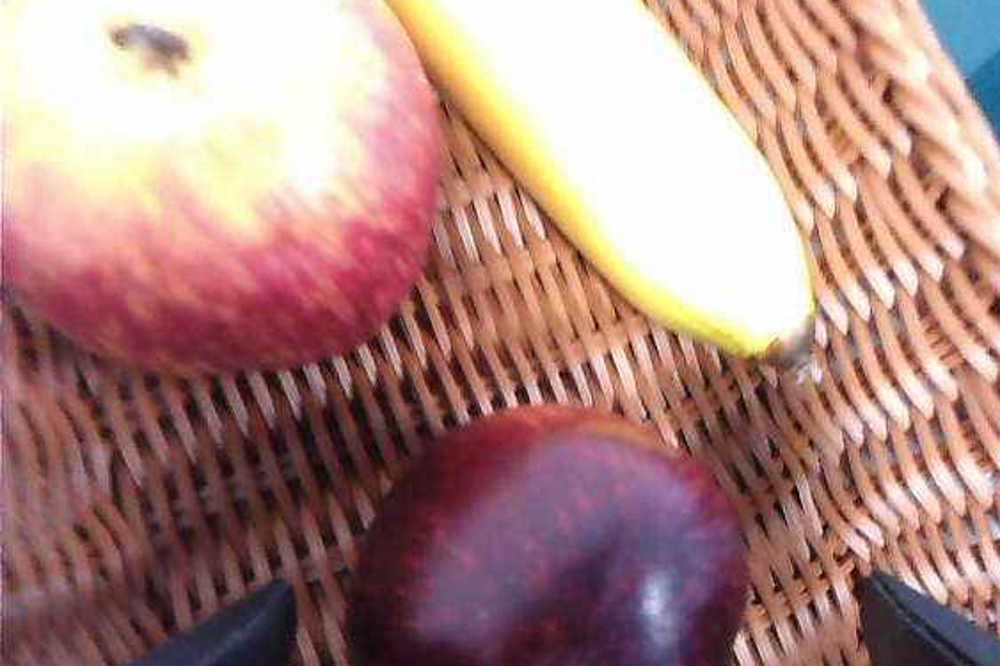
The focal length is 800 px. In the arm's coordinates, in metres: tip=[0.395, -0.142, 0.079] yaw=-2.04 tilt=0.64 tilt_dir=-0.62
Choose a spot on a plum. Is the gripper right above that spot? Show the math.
Plum: pixel (546, 610)
Going straight down, the gripper lands at: (588, 598)
Error right in the picture: about -0.008 m
Error up in the picture: about -0.002 m
Picture right, in the arm's axes = (cos(yaw), sin(yaw)) = (cos(-2.04), sin(-2.04)) = (-0.452, -0.892)
Picture up, in the arm's axes = (-sin(yaw), cos(yaw)) = (0.892, -0.452)
Move = error right * picture right + error up * picture up = -0.008 * (-0.452, -0.892) + (-0.002) * (0.892, -0.452) = (0.002, 0.008) m
Goal = tip + move = (0.395, -0.142) + (0.002, 0.008) = (0.397, -0.134) m
Length of the move = sqrt(0.002^2 + 0.008^2) = 0.008 m
Lined up (within 0.02 m)? 0.008 < 0.02, so yes
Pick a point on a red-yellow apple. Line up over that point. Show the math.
Red-yellow apple: pixel (214, 162)
Going straight down, the gripper lands at: (588, 598)
Error right in the picture: about -0.051 m
Error up in the picture: about 0.054 m
Picture right, in the arm's axes = (cos(yaw), sin(yaw)) = (cos(-2.04), sin(-2.04)) = (-0.452, -0.892)
Picture up, in the arm's axes = (-sin(yaw), cos(yaw)) = (0.892, -0.452)
Move = error right * picture right + error up * picture up = -0.051 * (-0.452, -0.892) + 0.054 * (0.892, -0.452) = (0.071, 0.021) m
Goal = tip + move = (0.395, -0.142) + (0.071, 0.021) = (0.466, -0.121) m
Length of the move = sqrt(0.071^2 + 0.021^2) = 0.074 m
Lined up already (within 0.02 m)? 0.074 >= 0.02, so no
